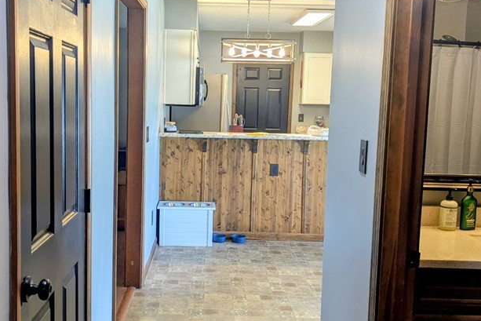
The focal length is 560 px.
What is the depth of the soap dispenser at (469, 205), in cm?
230.1
